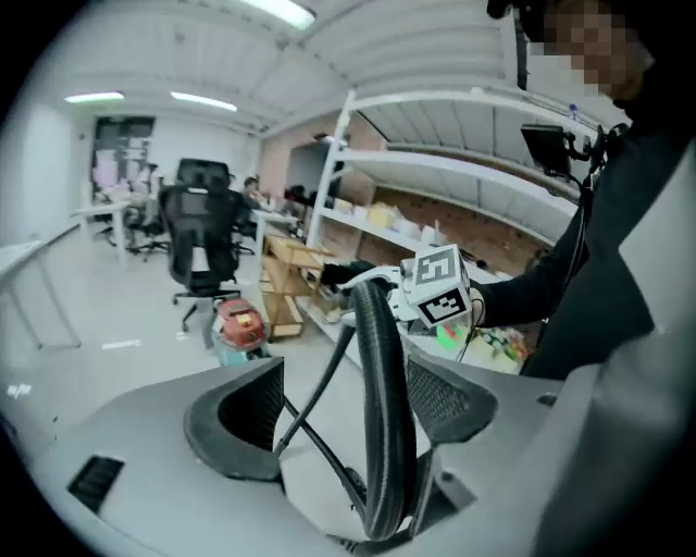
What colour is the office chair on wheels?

The office chair is black.

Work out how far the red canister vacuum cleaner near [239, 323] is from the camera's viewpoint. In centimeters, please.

74 centimetres.

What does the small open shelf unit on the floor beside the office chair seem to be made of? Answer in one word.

Wood

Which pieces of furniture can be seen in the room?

There are office chairs, tables, a tall white shelving rack and a small low shelf unit.

